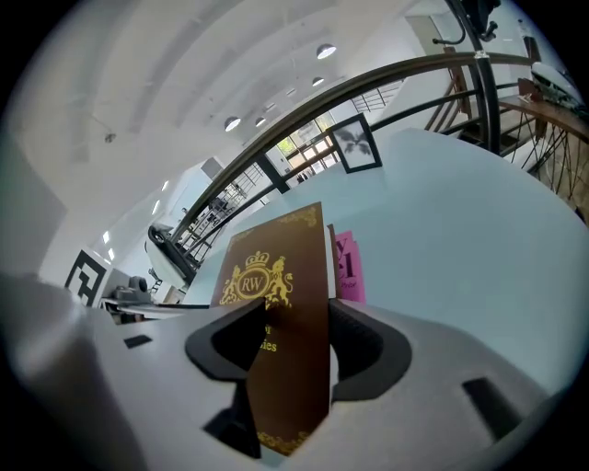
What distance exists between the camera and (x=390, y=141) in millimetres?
394

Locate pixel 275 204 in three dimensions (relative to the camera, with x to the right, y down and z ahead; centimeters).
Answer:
(-10.0, -11.4, 60.7)

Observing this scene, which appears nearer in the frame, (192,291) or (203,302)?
(203,302)

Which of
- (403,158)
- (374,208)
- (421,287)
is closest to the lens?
(421,287)

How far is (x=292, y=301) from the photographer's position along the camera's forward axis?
10.8cm

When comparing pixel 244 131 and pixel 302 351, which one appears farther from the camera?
pixel 244 131

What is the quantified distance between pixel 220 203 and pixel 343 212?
5.319m

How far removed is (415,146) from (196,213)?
1.236 meters

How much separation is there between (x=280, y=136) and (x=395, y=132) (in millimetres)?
492

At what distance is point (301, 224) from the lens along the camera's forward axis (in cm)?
13.6

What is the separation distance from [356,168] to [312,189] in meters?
0.167

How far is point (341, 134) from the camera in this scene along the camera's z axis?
1.060 feet

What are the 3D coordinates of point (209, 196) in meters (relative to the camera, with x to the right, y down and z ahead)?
(-0.562, -0.215, 0.777)

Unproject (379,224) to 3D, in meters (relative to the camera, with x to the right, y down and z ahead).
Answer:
(0.145, -0.009, 0.225)

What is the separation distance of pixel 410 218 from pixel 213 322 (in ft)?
0.911

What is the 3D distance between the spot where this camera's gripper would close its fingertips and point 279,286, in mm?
15

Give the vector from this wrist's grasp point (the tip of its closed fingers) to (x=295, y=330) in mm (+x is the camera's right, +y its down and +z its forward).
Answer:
(5, 28, -10)

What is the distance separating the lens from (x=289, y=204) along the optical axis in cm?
51.6

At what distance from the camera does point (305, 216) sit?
139 mm

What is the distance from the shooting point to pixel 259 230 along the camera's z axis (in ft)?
0.519

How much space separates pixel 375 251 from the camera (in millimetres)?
198

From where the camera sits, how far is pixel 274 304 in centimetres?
11.2

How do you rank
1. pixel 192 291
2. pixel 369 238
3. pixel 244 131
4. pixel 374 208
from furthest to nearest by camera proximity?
1. pixel 244 131
2. pixel 192 291
3. pixel 374 208
4. pixel 369 238

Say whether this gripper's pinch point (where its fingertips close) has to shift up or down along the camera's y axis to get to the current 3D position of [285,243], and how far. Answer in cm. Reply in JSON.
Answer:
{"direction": "up", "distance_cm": 4.0}

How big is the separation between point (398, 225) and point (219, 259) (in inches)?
26.02

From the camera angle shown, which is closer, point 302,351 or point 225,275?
point 302,351

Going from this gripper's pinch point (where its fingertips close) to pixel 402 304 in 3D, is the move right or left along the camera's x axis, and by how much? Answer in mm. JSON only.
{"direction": "right", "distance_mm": 130}
